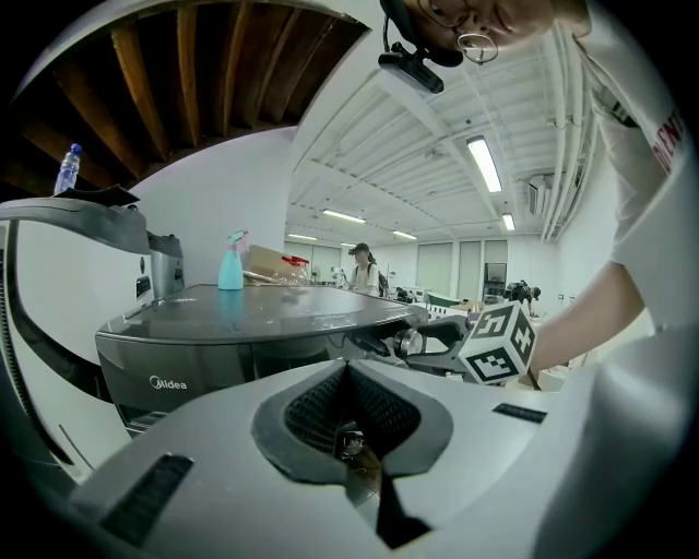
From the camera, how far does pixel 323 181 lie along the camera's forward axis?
9.513 ft

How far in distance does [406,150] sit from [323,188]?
186.8cm

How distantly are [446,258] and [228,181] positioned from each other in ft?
18.053

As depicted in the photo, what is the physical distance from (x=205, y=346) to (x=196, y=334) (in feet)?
0.073

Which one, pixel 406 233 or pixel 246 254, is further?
pixel 406 233

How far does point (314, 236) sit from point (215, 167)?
448.9 cm

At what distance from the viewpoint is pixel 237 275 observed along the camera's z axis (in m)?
0.485

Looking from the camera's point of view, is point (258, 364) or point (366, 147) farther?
point (366, 147)

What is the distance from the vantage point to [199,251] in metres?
1.124

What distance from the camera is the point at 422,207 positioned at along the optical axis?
3732 mm

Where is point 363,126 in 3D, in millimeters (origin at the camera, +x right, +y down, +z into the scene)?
(191, -1800, 1512)

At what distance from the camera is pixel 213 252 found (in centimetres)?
121.1

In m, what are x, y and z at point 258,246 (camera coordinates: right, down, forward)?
(-0.834, -0.317, 1.434)

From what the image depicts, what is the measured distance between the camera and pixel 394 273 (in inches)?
214.09

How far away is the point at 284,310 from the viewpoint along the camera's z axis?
29.2 centimetres

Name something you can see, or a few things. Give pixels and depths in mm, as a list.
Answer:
- blue spray bottle (229, 261): 464 mm

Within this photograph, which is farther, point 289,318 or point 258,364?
point 289,318

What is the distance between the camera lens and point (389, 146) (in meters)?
1.842
